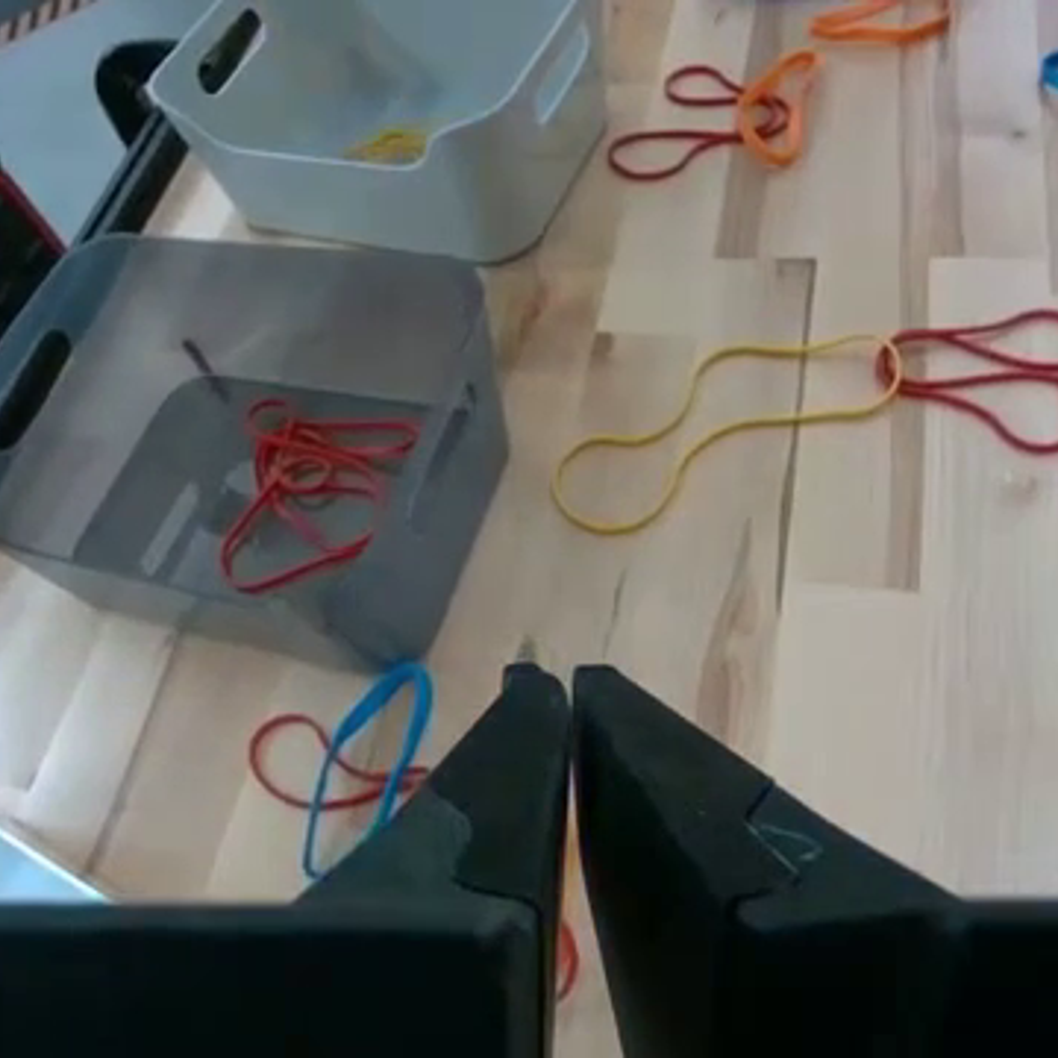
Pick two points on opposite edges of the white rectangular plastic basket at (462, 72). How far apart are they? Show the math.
Real span: about 20.1 cm
Edges: (180, 132), (601, 132)
Span in the image = 601 - 180 = 421 px
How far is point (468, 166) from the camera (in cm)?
39.4
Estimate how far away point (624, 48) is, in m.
0.508
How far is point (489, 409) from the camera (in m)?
0.355
